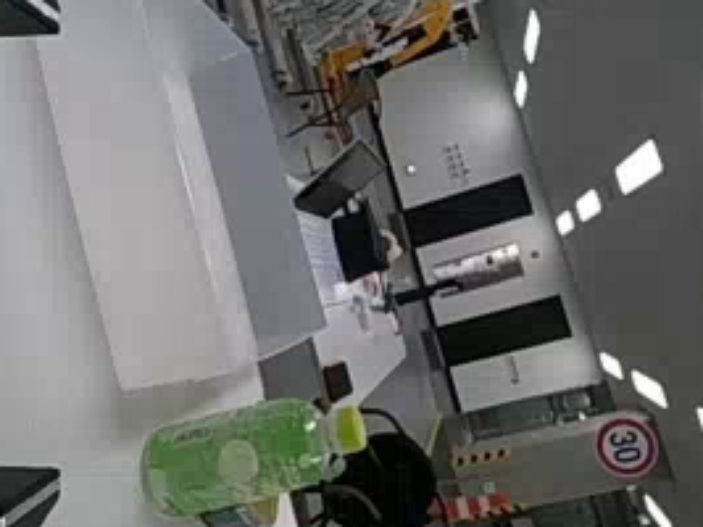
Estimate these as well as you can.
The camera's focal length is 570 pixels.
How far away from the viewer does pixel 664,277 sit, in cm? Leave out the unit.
529.3
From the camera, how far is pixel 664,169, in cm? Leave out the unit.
461.5
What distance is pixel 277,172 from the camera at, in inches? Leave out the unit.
25.3
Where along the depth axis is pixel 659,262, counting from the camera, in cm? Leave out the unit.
532.0
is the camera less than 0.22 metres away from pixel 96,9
No
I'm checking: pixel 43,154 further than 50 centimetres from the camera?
No
